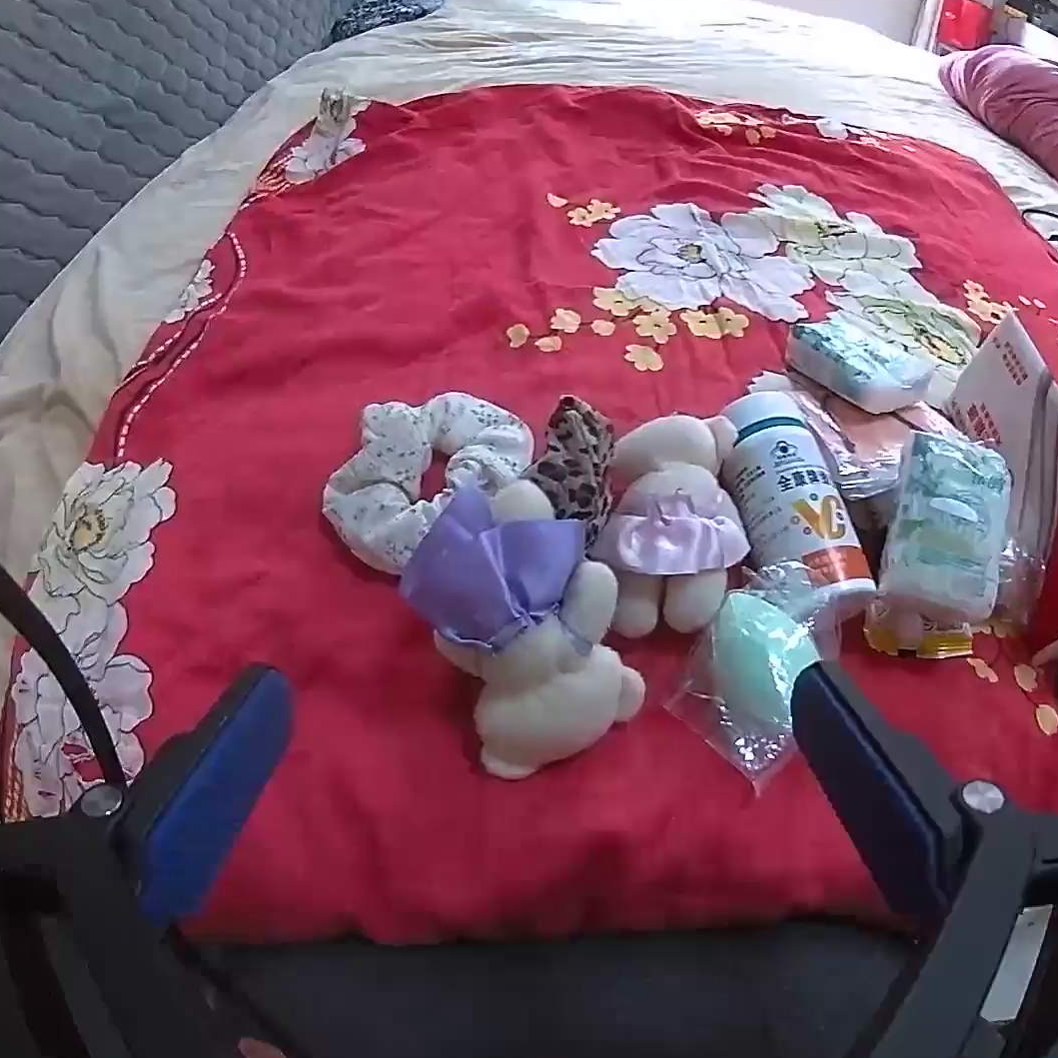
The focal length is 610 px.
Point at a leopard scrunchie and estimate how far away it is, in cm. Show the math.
Location: (576, 466)
Endpoints: (541, 455), (608, 483)
Size in pixels = sqrt((608 - 541)^2 + (483 - 455)^2) = 73 px
Real size ≈ 2.5 cm
Depth = focal length * real size / size in pixels = 610 * 2.5 / 73 = 20.9 cm
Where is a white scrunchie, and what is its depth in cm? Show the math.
Location: (418, 482)
Endpoints: (333, 530), (491, 402)
Size in pixels = sqrt((491 - 333)^2 + (530 - 402)^2) = 203 px
Real size ≈ 9.6 cm
Depth = focal length * real size / size in pixels = 610 * 9.6 / 203 = 28.8 cm
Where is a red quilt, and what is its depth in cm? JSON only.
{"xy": [372, 274], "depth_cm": 39.6}
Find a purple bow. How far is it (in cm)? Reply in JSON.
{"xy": [533, 612], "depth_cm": 19.3}
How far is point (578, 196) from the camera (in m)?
0.472
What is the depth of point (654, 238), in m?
0.437
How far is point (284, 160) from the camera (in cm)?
52.1
